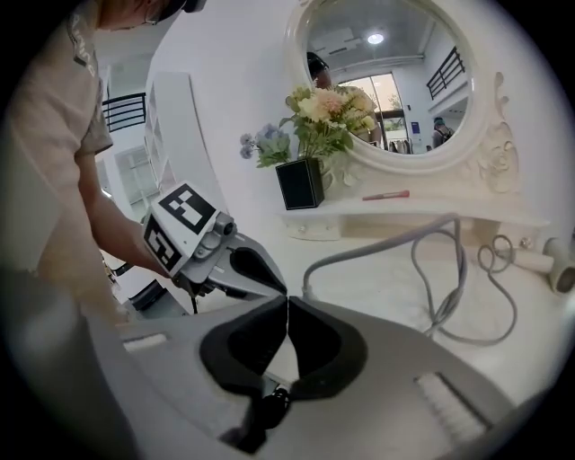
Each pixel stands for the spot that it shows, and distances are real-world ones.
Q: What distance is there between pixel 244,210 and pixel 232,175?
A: 22.0 cm
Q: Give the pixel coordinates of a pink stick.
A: 385,195
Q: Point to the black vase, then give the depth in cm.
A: 299,182, 31.8 cm
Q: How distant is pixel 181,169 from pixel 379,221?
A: 101.9 cm
